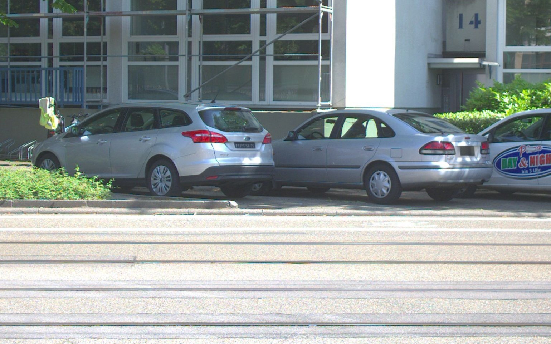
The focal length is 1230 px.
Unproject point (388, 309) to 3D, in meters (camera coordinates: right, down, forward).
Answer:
(0.82, 1.00, 8.98)

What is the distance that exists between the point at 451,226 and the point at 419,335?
7177 mm

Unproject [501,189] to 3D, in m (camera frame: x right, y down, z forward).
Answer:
(3.59, 0.28, 19.56)

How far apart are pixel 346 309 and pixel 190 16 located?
63.7ft

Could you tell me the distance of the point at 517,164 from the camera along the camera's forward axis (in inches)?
758

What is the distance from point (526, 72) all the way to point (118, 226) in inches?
769

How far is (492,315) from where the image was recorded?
872 centimetres

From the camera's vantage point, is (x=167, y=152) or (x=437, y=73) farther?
(x=437, y=73)

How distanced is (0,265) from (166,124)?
292 inches

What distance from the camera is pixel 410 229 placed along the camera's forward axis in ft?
47.4

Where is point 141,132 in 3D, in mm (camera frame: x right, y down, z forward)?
(-2053, -600, 18708)

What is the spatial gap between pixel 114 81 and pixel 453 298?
1975 cm

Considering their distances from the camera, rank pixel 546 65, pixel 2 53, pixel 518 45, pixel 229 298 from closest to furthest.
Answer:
1. pixel 229 298
2. pixel 2 53
3. pixel 518 45
4. pixel 546 65

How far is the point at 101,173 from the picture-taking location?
19172 millimetres

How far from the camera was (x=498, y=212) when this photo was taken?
17125 millimetres

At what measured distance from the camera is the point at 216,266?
11126 mm

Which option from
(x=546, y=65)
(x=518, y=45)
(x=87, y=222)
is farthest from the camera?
(x=546, y=65)

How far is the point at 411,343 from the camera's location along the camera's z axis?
7.89 metres

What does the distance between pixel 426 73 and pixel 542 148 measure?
40.4 feet

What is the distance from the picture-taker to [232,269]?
427 inches

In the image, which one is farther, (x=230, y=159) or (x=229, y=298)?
(x=230, y=159)

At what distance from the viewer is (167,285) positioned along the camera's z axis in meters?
9.84

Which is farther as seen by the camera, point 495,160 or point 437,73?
point 437,73
